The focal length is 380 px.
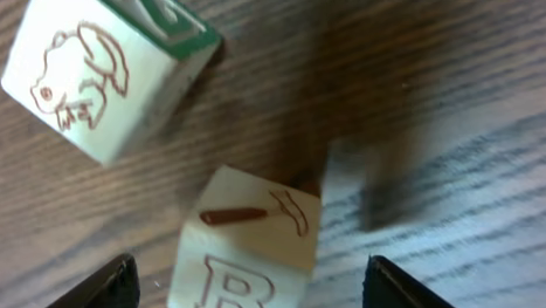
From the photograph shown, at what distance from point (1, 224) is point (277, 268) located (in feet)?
0.395

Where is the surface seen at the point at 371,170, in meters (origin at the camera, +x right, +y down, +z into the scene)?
(0.026, 0.004, 0.104)

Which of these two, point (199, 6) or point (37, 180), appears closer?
point (199, 6)

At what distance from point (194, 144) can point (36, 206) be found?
0.070 meters

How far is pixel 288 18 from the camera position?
91 millimetres

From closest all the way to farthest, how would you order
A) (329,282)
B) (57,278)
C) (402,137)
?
1. (402,137)
2. (329,282)
3. (57,278)

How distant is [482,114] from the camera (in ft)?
0.303

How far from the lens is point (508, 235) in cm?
10.4

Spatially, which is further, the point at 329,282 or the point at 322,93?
the point at 329,282

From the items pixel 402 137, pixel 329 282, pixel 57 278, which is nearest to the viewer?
pixel 402 137

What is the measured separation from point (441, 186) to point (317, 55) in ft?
0.155

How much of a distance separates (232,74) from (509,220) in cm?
8.2

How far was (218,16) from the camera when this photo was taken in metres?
0.093

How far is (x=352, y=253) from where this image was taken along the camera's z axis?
0.116 meters

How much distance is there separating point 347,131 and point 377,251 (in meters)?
0.038

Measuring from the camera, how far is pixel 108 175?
0.121 metres

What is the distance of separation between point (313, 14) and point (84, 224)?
0.105 m

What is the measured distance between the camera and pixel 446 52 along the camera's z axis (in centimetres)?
8.8

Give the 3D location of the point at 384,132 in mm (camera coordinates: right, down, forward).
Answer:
(28, -5, 99)

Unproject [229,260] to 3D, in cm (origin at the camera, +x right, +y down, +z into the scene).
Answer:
(-1.0, 2.3, 8.4)

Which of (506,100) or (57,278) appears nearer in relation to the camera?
(506,100)

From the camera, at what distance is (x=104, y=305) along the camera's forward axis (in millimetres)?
73

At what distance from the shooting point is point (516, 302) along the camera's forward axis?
113mm
